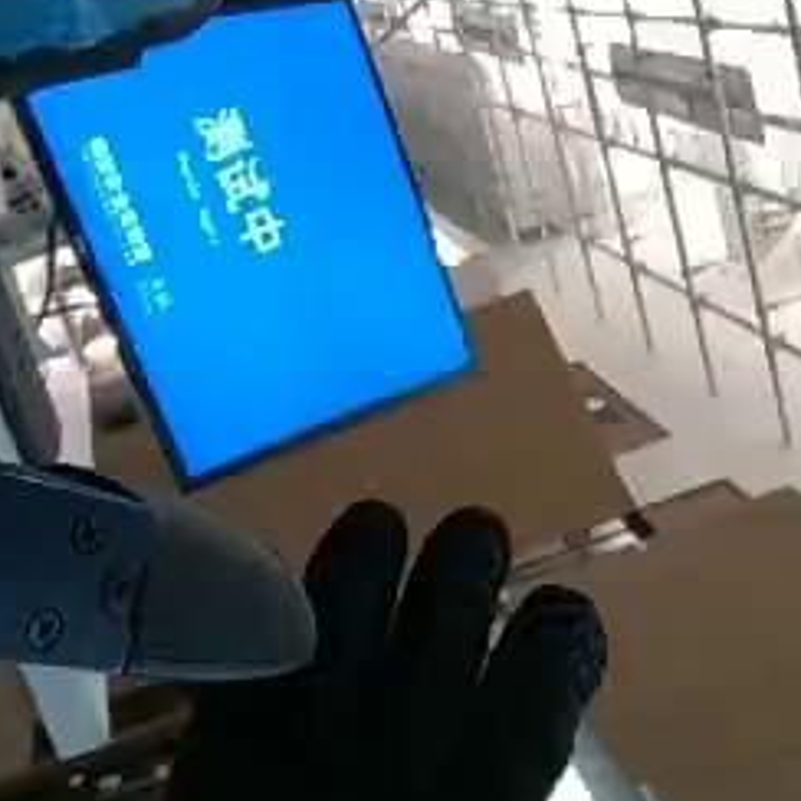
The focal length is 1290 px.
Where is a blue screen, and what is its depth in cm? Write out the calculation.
Location: (257, 251)
Endpoints: (100, 297), (409, 167)
Apparent span = √((409 - 100)² + (297 - 167)²) = 335 px
Real span ≈ 33.1 cm
Depth = focal length × real span / apparent span = 1290 × 33.1 / 335 = 127.5 cm
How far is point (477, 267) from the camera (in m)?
5.748
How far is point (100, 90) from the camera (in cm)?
122.9
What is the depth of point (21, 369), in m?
1.220
